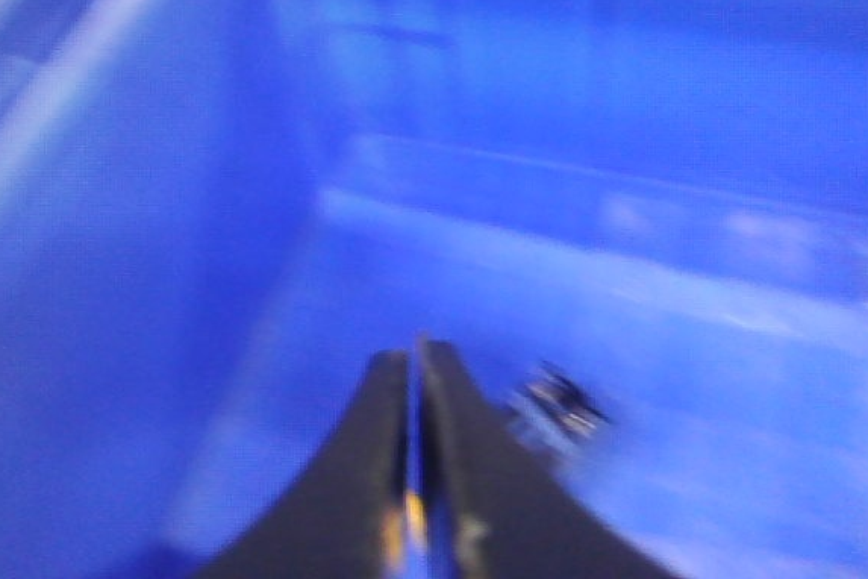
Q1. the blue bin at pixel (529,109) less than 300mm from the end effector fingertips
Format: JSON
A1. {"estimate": true}

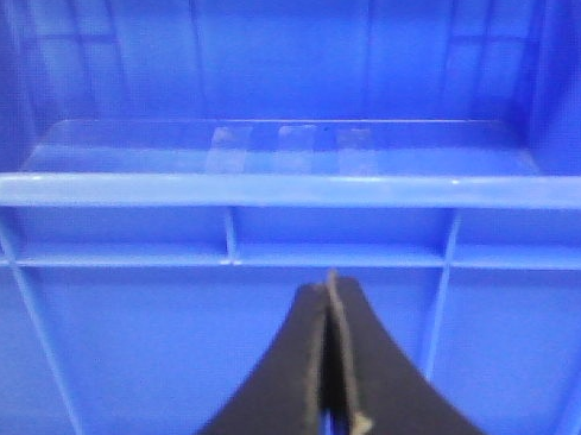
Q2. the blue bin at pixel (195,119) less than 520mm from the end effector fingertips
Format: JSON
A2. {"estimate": true}

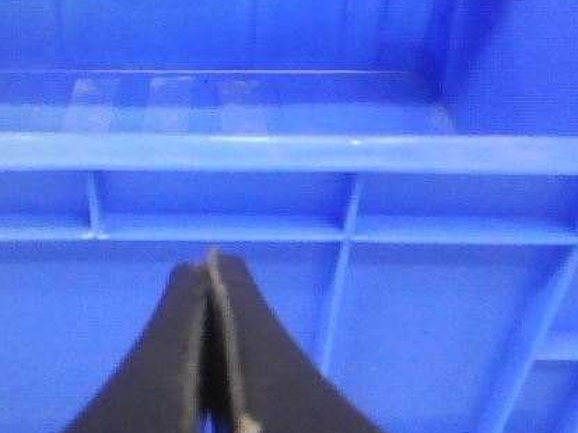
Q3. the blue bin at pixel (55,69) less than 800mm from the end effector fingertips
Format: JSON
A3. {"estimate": true}

